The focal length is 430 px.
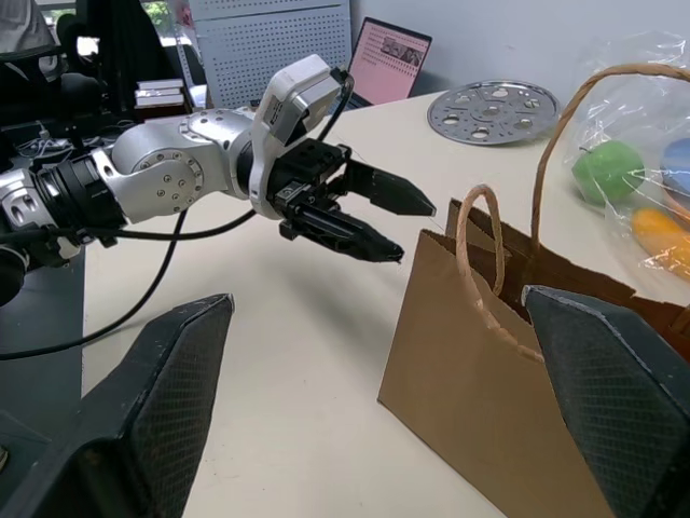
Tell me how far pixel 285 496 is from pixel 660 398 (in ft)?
0.88

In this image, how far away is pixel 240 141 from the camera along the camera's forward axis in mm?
301

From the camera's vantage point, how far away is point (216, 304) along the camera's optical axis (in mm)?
89

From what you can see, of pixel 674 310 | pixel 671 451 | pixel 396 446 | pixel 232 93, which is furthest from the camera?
pixel 232 93

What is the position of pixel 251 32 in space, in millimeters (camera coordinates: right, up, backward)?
(-217, 562, -1047)

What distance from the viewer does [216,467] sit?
29.2 cm

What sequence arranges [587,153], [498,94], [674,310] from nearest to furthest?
[674,310]
[587,153]
[498,94]

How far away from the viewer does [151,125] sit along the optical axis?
29.8 centimetres

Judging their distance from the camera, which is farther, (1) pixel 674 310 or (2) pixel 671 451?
(1) pixel 674 310

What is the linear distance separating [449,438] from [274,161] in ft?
0.70

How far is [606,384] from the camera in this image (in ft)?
0.24

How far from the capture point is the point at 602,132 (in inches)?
19.90

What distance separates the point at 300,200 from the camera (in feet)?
0.90

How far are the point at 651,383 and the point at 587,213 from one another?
20.07 inches

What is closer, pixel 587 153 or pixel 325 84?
pixel 325 84

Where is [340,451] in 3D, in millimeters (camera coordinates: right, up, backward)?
(1, -134, -297)

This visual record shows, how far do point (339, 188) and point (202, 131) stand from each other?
10.6cm

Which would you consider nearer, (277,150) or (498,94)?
(277,150)

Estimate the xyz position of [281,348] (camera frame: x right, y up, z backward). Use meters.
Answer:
(-0.049, -0.076, -0.365)

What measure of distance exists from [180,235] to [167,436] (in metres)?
0.30

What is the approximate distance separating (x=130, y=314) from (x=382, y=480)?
263mm

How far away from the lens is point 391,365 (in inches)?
11.50

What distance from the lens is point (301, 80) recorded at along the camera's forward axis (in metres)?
0.24
